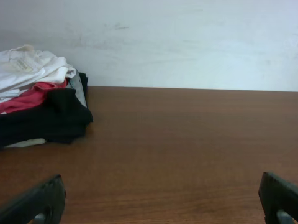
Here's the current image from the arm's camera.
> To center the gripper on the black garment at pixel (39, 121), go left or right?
left
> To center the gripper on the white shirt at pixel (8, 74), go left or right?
left
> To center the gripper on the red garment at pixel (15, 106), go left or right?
left
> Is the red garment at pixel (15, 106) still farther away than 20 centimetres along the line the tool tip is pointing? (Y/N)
Y
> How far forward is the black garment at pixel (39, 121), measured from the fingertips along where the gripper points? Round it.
25 centimetres
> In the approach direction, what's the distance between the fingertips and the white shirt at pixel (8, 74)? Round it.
30 centimetres
